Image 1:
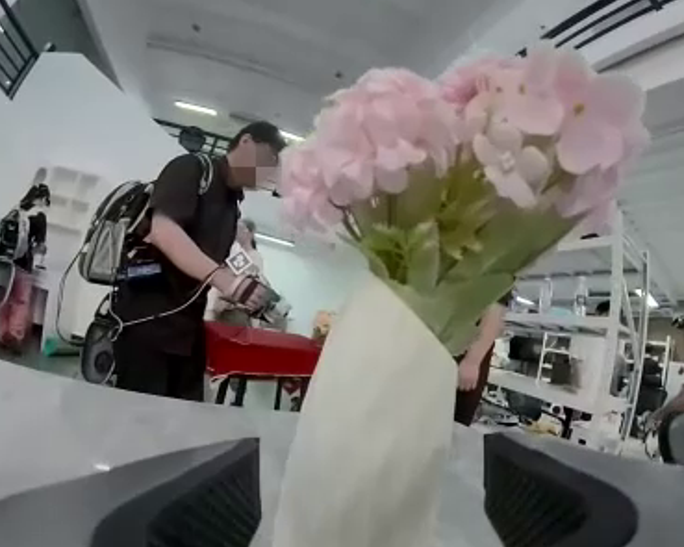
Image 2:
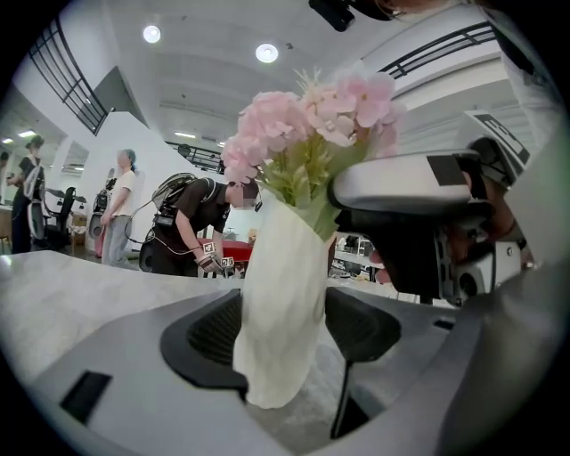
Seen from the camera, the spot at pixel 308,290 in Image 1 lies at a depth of 6.09 m.
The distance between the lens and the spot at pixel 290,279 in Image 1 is 5.89 m.
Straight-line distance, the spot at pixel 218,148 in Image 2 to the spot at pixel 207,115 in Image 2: 2.10 m.
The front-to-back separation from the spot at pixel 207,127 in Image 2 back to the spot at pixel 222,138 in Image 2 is 0.83 m.
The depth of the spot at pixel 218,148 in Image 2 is 6.55 m.
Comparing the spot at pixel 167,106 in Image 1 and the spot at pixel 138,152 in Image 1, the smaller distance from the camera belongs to the spot at pixel 138,152 in Image 1.
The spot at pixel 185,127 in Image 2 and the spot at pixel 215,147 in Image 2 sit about 1.92 m from each other.
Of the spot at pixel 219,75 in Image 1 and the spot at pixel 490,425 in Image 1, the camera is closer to the spot at pixel 490,425 in Image 1.
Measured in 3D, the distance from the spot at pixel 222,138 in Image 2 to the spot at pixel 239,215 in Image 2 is 4.48 m.
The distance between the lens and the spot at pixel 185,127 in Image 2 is 4.96 m.
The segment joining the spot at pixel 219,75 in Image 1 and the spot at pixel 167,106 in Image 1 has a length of 1.96 m.
